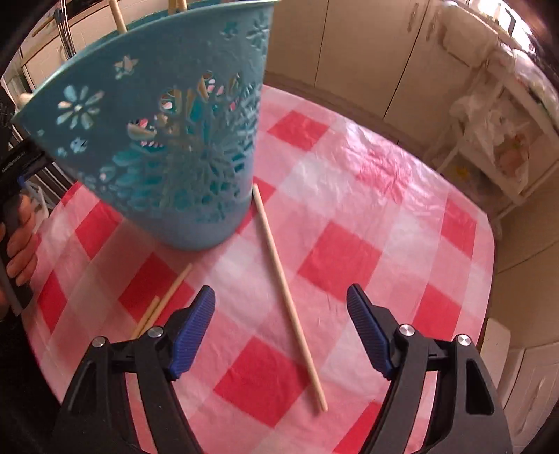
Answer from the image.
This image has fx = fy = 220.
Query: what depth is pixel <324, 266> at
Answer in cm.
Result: 16.7cm
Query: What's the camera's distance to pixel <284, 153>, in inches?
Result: 8.4in
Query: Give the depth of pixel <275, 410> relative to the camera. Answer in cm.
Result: 11.9cm
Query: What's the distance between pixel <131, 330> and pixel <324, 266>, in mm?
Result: 169mm
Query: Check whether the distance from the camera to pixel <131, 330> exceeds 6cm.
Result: Yep
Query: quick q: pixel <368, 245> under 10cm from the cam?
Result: Nope
